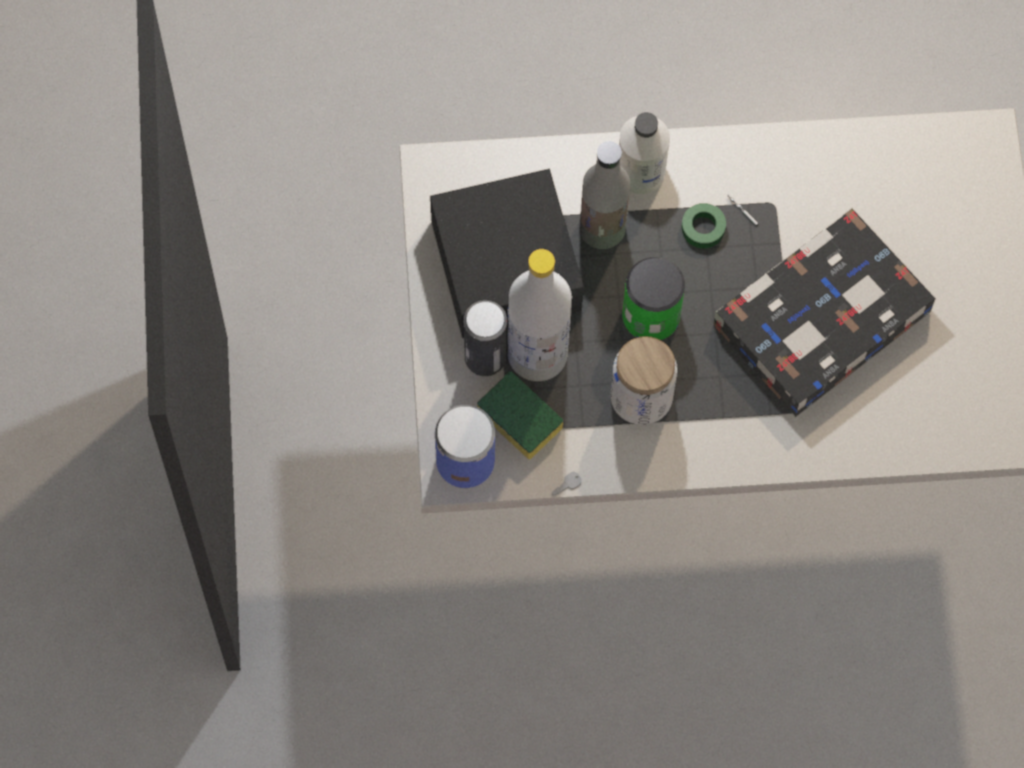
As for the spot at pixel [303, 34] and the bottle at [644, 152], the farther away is the spot at pixel [303, 34].
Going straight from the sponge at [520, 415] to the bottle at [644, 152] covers 0.37 metres.
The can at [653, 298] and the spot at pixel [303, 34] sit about 1.21 metres from each other.
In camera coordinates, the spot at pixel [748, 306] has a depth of 3.81 metres.
